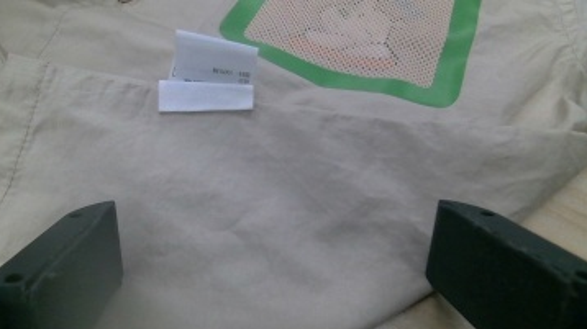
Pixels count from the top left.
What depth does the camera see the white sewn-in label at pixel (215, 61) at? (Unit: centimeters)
11 cm
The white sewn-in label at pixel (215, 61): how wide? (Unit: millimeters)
13 mm
